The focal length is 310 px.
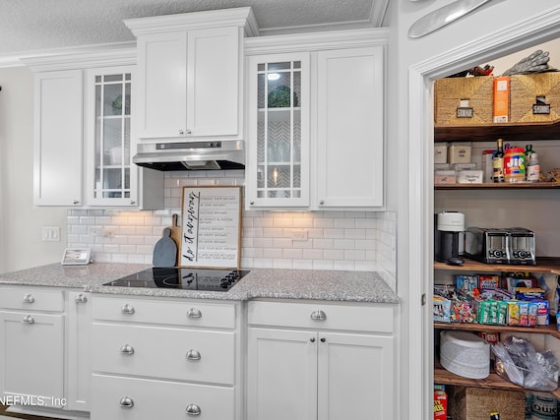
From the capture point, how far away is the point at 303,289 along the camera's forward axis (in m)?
1.79

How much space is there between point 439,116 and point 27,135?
3.21 m

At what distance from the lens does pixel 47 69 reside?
2.23 m

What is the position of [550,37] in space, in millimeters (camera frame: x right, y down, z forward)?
(1009, -642, 1191)

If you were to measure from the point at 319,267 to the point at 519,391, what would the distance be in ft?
4.39

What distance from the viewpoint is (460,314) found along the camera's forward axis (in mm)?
1841

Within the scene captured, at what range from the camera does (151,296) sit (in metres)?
1.77

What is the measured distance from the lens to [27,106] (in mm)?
2649

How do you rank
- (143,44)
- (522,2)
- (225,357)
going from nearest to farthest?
(522,2) → (225,357) → (143,44)

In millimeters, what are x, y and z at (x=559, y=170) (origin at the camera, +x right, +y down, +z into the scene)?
(1589, -224, 1818)

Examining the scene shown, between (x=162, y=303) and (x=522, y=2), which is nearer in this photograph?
(x=522, y=2)

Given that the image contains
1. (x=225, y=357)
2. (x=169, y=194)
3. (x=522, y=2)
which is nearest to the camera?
(x=522, y=2)

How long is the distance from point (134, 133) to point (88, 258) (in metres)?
1.10

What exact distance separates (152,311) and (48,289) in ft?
2.46

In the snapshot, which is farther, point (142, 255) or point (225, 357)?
point (142, 255)

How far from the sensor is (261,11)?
2097 mm

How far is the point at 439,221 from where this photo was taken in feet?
6.27

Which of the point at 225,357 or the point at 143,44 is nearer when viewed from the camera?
the point at 225,357

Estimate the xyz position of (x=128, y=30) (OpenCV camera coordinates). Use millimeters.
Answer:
(-1119, -1329, 2280)

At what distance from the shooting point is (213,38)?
6.54 feet

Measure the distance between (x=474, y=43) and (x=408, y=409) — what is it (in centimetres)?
173

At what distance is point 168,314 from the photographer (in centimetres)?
176

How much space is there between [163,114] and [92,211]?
3.68 feet
